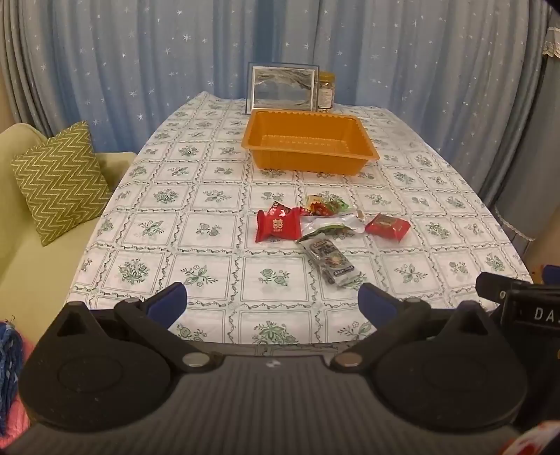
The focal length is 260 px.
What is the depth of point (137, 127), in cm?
98.6
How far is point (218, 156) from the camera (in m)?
0.566
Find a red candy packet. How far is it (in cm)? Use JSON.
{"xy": [280, 222], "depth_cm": 37.2}
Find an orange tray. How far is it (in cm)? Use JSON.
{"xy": [280, 139], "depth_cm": 63.0}
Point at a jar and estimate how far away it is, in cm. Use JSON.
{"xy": [325, 102], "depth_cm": 78.2}
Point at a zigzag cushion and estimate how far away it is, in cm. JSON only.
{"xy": [63, 185], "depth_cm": 74.5}
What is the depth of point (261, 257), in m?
0.361
